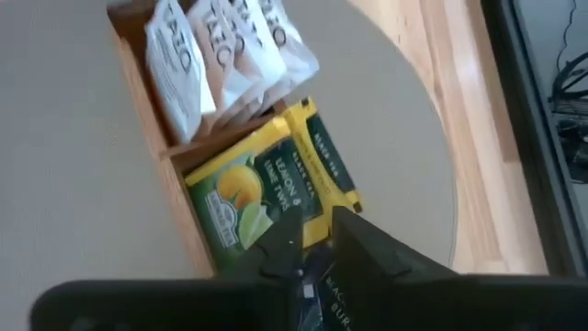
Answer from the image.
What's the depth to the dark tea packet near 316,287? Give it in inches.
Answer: 5.1 inches
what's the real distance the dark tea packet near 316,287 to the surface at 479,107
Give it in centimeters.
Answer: 22.6 centimeters
